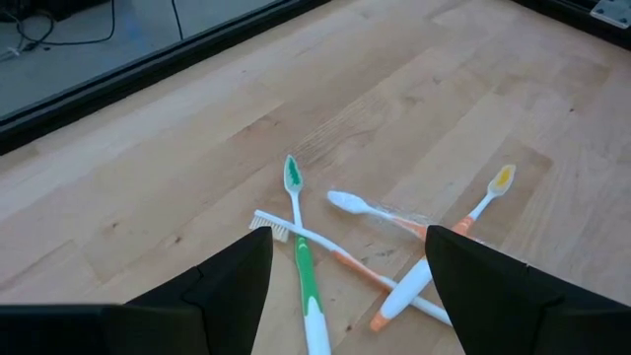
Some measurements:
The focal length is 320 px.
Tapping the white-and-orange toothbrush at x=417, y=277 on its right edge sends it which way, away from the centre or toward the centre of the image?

toward the centre

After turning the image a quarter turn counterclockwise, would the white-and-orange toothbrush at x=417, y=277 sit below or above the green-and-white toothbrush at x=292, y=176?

above

